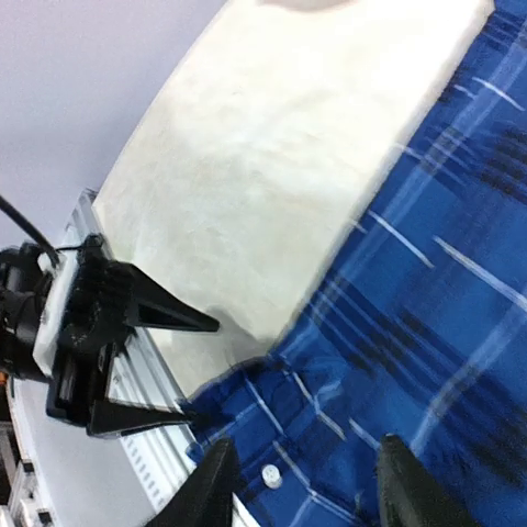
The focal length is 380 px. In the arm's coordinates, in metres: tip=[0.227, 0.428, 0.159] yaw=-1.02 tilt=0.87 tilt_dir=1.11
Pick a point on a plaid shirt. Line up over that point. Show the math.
Plaid shirt: pixel (474, 326)
Going straight down, the gripper lands at: (425, 402)
Gap right in the image ≈ 0.031 m
Gap up in the image ≈ 0.041 m
Image right, in the arm's axes = (cos(yaw), sin(yaw)) = (cos(-1.02), sin(-1.02)) = (0.523, -0.852)
Image up, in the arm's axes = (-sin(yaw), cos(yaw)) = (0.852, 0.523)
Move = gap right * image right + gap up * image up = 0.031 * (0.523, -0.852) + 0.041 * (0.852, 0.523) = (0.051, -0.005) m
Target = tip + move = (0.227, 0.428) + (0.051, -0.005) = (0.278, 0.423) m
Length of the move = sqrt(0.051^2 + (-0.005)^2) = 0.051 m
Lined up before the move (within 0.02 m)? 0.051 >= 0.02, so no
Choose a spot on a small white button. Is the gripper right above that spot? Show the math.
Small white button: pixel (270, 472)
Going straight down, the gripper lands at: (425, 402)
Gap right in the image ≈ -0.107 m
Gap up in the image ≈ -0.052 m
Image right, in the arm's axes = (cos(yaw), sin(yaw)) = (cos(-1.02), sin(-1.02)) = (0.523, -0.852)
Image up, in the arm's axes = (-sin(yaw), cos(yaw)) = (0.852, 0.523)
Move = gap right * image right + gap up * image up = -0.107 * (0.523, -0.852) + (-0.052) * (0.852, 0.523) = (-0.100, 0.064) m
Target = tip + move = (0.227, 0.428) + (-0.100, 0.064) = (0.127, 0.492) m
Length of the move = sqrt((-0.100)^2 + 0.064^2) = 0.119 m
Lined up (within 0.02 m)? 0.119 >= 0.02, so no
